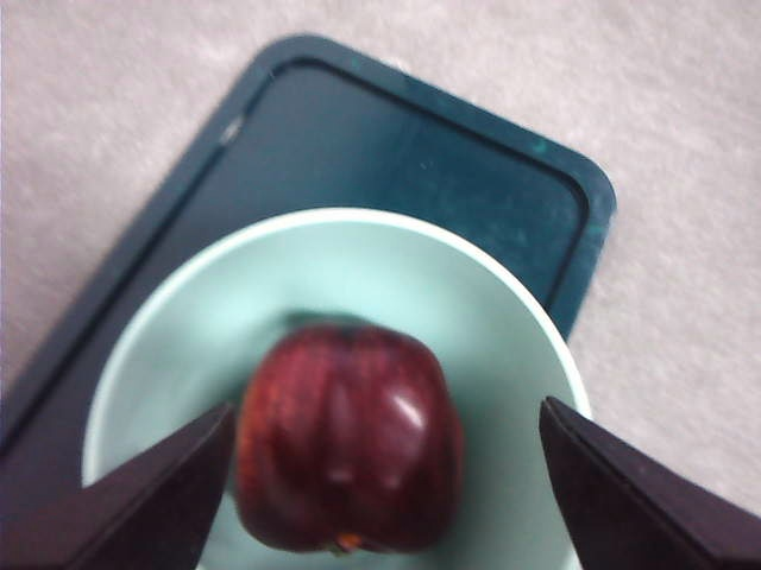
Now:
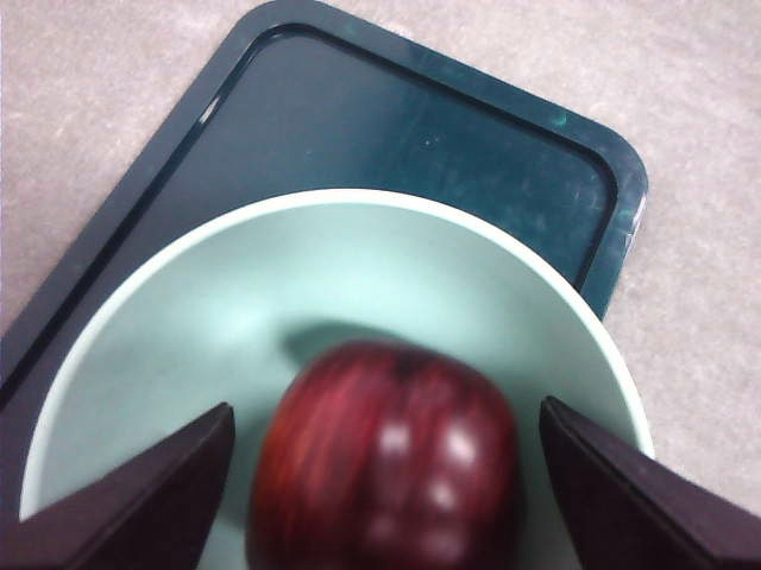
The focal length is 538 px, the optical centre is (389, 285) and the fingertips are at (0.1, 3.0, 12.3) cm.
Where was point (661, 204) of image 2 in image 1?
[629, 222]
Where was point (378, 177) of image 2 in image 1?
[377, 196]
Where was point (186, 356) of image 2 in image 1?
[208, 353]
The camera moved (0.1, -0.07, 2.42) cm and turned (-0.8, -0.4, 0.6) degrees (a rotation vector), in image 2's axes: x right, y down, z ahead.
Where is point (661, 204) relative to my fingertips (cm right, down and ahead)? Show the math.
Same point in image 1: (629, 222)
Lens distortion: small
Without the rotation = (629, 222) rotated by (0.8, 0.4, -0.6) degrees = (633, 212)
Shift in x = 633 - 661 = -28 px
Pixels from centre = 633 - 389 = 244 px
Depth = (focal length · move right - pixels from centre · move ahead) / shift = (538 · 0.1 - 244 · 2.42) / (-28) = (53.8 - 590.48) / (-28) = -536.68 / (-28) = 19.2 cm
Right of the camera = (x - centre x) · depth / focal length = (661 - 389) · 19.2 / 538 = 9.7 cm
Down from the camera = (y - centre y) · depth / focal length = (204 - 285) · 19.2 / 538 = -2.9 cm
Offset = (right, down, depth) - fingertips = (9.7, -2.9, 19.2) - (0.1, 3.0, 12.3) = (9.6, -5.9, 6.9) cm
Is that point where the fingertips would close? no
